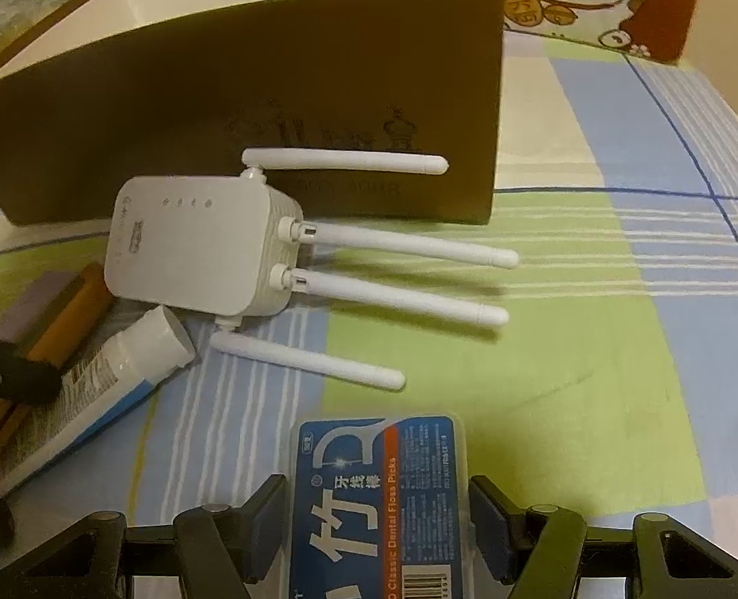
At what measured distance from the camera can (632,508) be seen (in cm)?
14.8

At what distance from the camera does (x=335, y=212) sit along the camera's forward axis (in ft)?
0.84

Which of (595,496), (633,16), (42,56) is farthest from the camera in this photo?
(633,16)

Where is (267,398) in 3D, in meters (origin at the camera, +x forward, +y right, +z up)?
(0.195, -0.041, -0.039)

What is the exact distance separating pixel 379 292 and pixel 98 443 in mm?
139

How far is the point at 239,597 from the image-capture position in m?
0.06

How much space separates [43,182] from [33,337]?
126 millimetres

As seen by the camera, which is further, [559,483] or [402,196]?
[402,196]

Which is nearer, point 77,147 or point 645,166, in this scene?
point 77,147

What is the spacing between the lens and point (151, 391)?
204mm

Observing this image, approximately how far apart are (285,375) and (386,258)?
0.243ft

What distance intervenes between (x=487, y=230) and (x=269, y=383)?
127 millimetres

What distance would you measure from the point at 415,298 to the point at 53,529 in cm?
18.3

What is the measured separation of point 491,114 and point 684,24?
296 millimetres

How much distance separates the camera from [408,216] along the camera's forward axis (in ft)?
0.82

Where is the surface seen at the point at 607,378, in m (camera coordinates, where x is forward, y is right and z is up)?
(0.183, 0.096, -0.029)

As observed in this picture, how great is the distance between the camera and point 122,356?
0.19 metres

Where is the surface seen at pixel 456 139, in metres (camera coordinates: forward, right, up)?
(0.206, 0.037, 0.070)

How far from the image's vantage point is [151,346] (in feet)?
0.62

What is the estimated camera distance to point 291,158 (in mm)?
206

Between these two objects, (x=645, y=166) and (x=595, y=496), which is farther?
(x=645, y=166)

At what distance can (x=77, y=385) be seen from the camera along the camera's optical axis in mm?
186

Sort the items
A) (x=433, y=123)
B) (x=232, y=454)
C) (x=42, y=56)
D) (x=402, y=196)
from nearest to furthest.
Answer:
(x=232, y=454) → (x=433, y=123) → (x=402, y=196) → (x=42, y=56)
